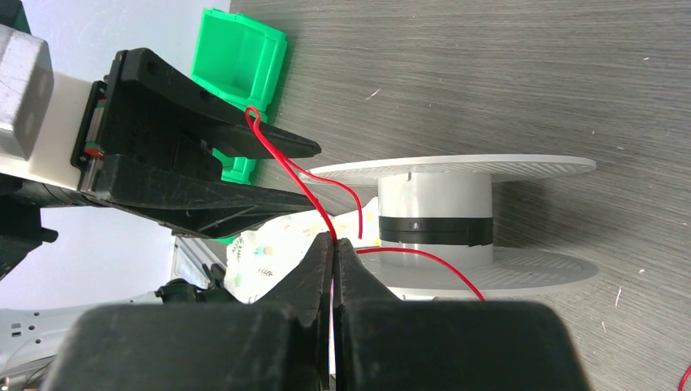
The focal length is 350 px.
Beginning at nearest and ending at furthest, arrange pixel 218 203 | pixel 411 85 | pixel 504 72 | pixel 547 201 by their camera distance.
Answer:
pixel 218 203 → pixel 547 201 → pixel 504 72 → pixel 411 85

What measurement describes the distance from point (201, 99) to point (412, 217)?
0.481 feet

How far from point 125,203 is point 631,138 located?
334mm

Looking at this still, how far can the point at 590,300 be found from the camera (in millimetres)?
275

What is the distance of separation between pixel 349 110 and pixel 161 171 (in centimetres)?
31.2

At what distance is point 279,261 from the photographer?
0.552 meters

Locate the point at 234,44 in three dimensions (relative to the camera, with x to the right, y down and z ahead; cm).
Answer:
(-19.2, -28.0, 63.1)

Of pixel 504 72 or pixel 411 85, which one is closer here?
pixel 504 72

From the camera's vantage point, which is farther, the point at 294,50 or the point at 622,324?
the point at 294,50

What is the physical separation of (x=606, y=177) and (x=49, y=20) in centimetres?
81.7

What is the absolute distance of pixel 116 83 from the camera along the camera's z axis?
0.179m

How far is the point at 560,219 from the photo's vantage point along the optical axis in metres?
0.290

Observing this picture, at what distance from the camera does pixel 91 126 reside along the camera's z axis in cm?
17.7

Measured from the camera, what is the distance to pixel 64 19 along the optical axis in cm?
60.0

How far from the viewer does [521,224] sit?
0.312 metres

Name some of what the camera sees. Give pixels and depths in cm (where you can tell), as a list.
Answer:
- red wire (286, 163)
- hub (435, 199): 21.9 cm

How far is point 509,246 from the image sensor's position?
0.318m

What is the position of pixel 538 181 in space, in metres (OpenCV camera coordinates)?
(0.170, -0.016, 0.301)
